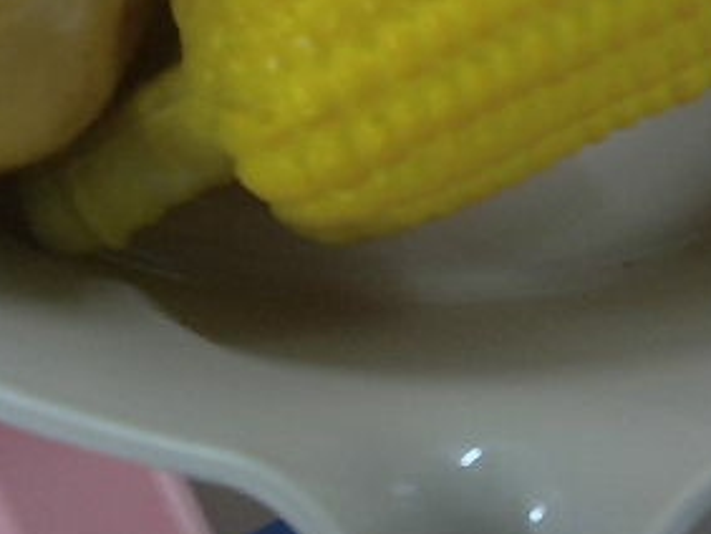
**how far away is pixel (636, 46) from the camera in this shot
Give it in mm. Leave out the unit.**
135

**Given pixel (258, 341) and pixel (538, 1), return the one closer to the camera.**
pixel (538, 1)

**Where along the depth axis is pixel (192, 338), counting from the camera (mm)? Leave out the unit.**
150

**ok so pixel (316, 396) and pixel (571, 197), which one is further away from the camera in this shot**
pixel (571, 197)

